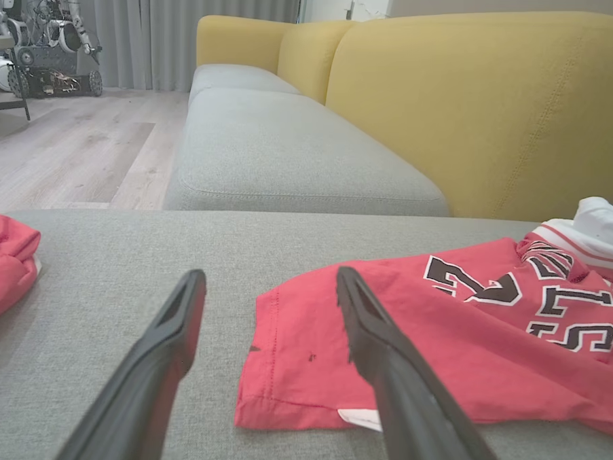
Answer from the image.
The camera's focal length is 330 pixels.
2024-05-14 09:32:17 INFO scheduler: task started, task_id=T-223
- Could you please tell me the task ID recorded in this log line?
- T-223
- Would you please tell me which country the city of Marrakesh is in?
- Morocco
- Would you say the yellow backrest at column 499, row 106 lies more than 10 inches from where the camera is?
- yes
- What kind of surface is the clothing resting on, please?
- A grey upholstered seat
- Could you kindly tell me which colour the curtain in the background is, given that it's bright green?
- Grey
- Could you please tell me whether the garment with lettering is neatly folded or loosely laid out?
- Loosely laid out
